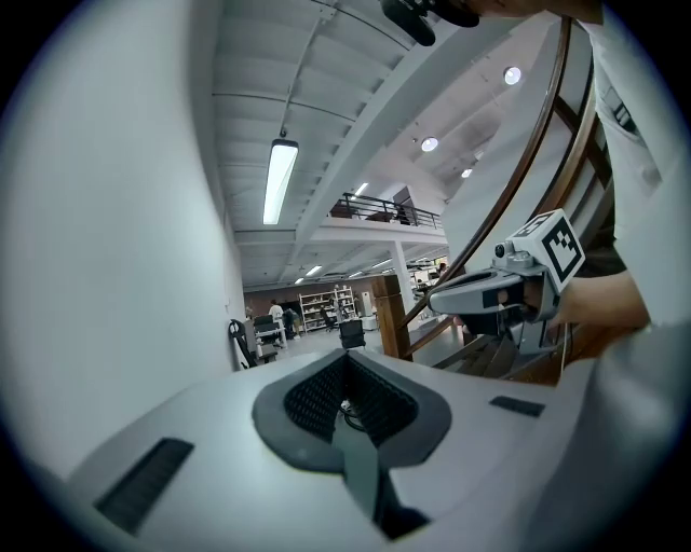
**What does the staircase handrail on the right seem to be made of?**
Wood

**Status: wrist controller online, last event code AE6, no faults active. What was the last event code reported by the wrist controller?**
AE6

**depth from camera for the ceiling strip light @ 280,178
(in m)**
Approximately 1.21 metres

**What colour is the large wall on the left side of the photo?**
White

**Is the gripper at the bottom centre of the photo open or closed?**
Open

